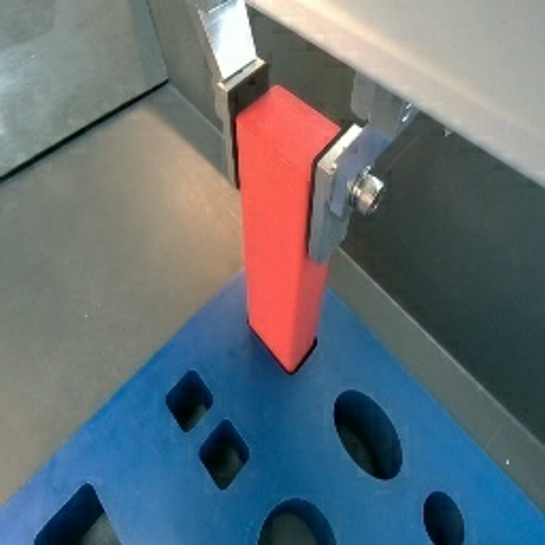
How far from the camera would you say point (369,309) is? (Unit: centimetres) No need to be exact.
Around 30 centimetres.

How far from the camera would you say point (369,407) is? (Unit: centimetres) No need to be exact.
Around 21 centimetres.

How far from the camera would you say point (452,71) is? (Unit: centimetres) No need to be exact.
Around 7 centimetres.

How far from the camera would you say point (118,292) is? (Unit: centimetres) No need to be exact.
Around 29 centimetres.

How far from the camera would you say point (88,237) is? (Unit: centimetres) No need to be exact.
Around 32 centimetres.

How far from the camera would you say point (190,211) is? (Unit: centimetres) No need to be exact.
Around 34 centimetres.

